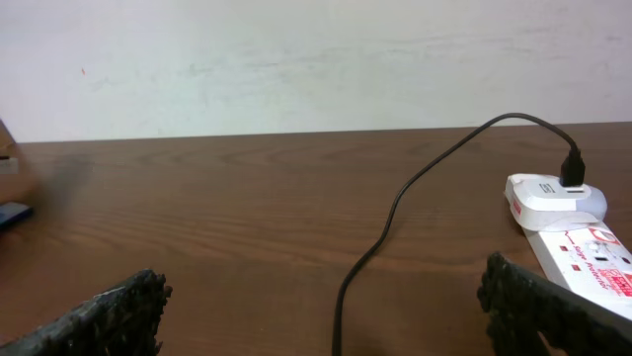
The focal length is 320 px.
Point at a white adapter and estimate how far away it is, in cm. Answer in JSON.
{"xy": [585, 257], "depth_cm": 26.6}
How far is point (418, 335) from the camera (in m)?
0.255
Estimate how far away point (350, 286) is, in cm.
30.7
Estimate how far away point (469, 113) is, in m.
0.549
